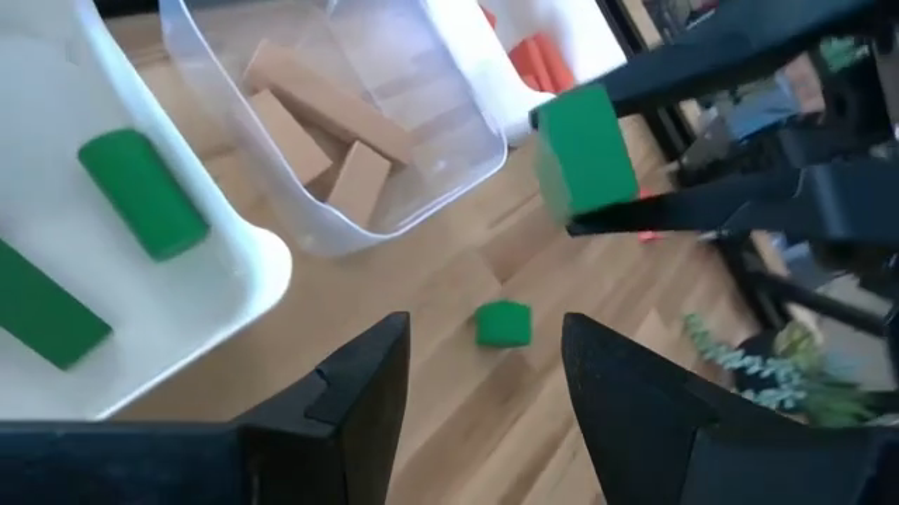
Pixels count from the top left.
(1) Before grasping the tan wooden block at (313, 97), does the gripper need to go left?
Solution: yes
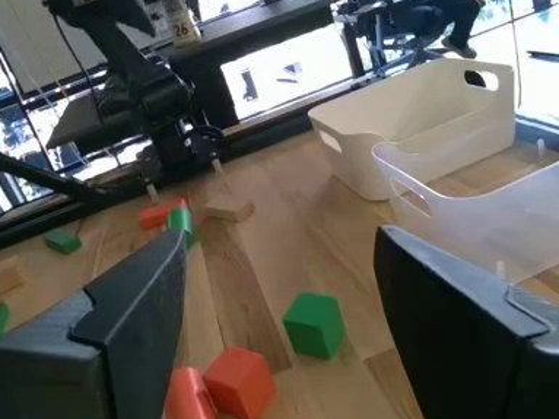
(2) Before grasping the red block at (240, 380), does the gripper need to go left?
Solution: yes
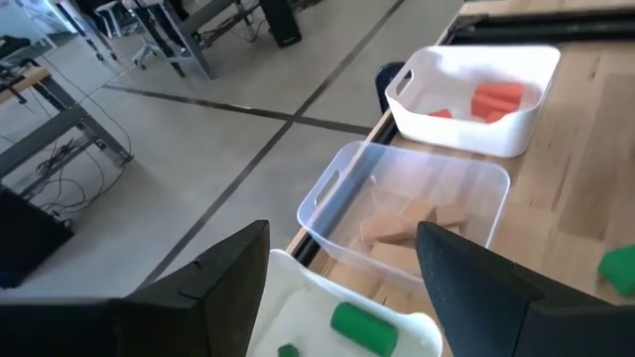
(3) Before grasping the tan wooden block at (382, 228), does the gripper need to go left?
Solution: no
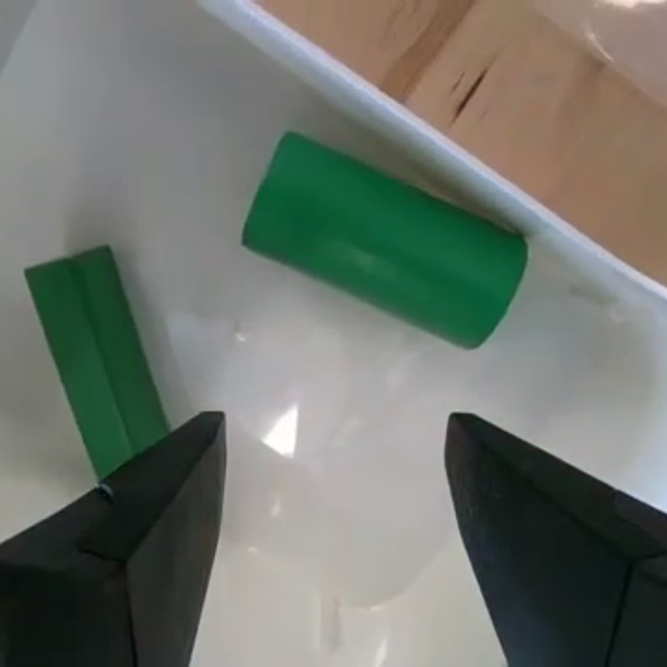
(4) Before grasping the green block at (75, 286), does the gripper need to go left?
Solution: yes
